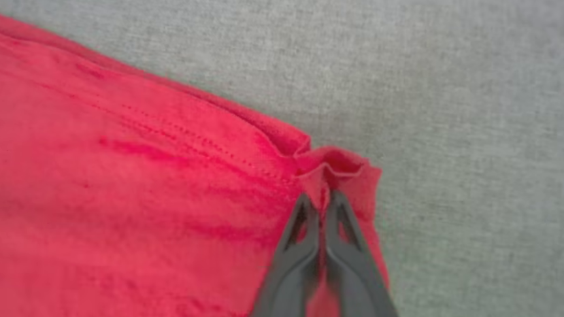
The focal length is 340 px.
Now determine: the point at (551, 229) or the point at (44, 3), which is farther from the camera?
the point at (44, 3)

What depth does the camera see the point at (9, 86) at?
0.149 metres

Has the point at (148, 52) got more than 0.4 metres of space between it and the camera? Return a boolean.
false

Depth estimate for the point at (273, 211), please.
0.132 metres

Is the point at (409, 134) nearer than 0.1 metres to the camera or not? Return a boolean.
false

